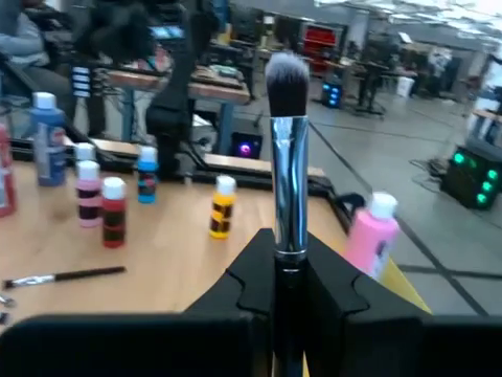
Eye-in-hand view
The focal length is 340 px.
1. Moving the metal ferrule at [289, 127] and the small yellow bottle at [226, 183] only sideways so that one eclipses the other as seen from the camera, which does the eclipsing, the metal ferrule or the small yellow bottle at [226, 183]?
A: the metal ferrule
B: the small yellow bottle
A
2. In the camera view, does sliding the white cap at [384, 202] toward the metal ferrule mean moving it right or left?
A: right
B: left
B
3. If the metal ferrule is tapped gently on its left side as the camera sees it, so it shifts a bit, are the white cap at [384, 202] and the metal ferrule closer together or further apart afterwards?
A: further apart
B: closer together
B
4. If a torch held at the camera lights two identical objects, which ends up lit more strongly, the metal ferrule or the small yellow bottle at [226, 183]?
A: the small yellow bottle
B: the metal ferrule
B
